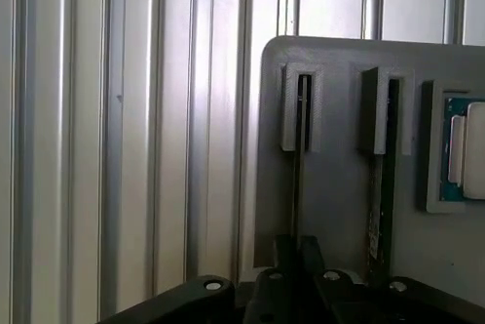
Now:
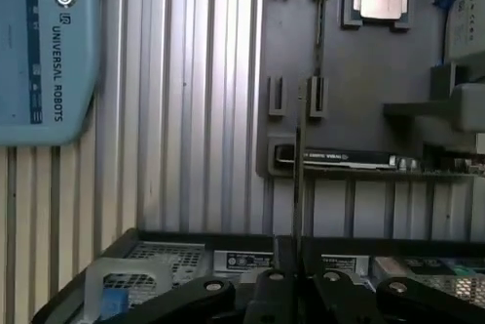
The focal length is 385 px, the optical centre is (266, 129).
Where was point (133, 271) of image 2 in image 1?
out of view
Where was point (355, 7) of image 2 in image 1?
[453, 177]
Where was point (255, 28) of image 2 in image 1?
[244, 205]
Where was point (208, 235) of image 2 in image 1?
out of view
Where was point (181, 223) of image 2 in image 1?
out of view
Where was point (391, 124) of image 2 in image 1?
out of view
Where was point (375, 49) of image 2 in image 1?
[483, 247]
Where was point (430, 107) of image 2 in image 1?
out of view
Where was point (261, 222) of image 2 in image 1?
out of view
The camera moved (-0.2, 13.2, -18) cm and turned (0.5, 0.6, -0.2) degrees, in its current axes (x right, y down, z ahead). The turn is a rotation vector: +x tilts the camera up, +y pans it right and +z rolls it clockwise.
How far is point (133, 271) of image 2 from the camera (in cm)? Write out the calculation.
In image 1: out of view, so can't triangulate
Depth ≈ 22.5 cm
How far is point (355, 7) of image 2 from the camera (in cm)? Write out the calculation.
In image 1: (453, 177)
Lens distortion: small
Corrected for the turn = (453, 177) rotated by (-0.5, -0.6, 0.2) degrees = (448, 181)
Disparity in y = 181 - 7 = 174 px
Pixels from centre = 181 - 129 = 52 px
Depth = (focal length * move down - pixels from centre * move ahead) / disparity = (385 * 13.2 - 52 * (-18)) / 174 = (5082 - (-936)) / 174 = 6018 / 174 = 34.6 cm
